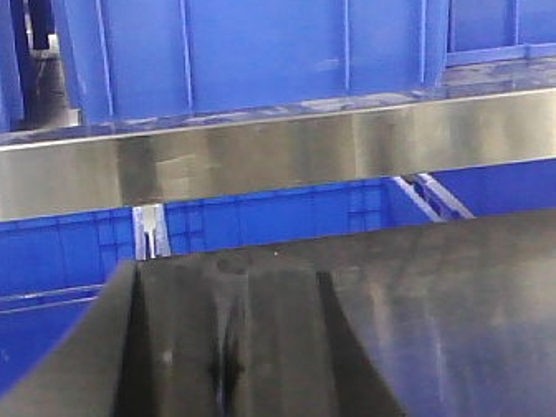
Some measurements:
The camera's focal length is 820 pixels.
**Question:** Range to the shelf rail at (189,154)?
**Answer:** 610 mm.

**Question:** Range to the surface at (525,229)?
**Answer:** 672 mm.

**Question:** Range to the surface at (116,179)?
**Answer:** 607 mm.

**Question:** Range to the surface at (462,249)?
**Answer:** 643 mm.

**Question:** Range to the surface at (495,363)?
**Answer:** 506 mm.

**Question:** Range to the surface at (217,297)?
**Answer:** 110 mm.

